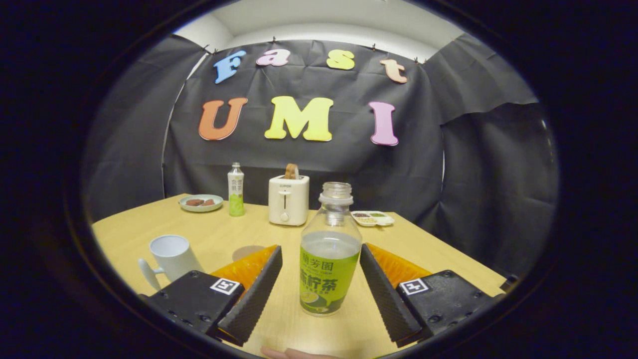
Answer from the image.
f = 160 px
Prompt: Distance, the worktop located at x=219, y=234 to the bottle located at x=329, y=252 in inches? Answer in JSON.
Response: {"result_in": 14.7}

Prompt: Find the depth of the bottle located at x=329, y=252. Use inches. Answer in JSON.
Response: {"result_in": 4.8}

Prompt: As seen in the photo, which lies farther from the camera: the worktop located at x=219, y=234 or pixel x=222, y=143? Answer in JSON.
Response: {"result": "pixel x=222, y=143"}

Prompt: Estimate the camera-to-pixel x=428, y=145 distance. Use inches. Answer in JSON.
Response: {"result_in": 30.0}

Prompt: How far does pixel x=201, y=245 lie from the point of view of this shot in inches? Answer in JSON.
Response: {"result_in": 10.5}

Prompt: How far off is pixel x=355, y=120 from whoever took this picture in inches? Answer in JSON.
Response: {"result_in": 30.3}

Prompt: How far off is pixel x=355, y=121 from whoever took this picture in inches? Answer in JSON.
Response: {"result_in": 30.2}

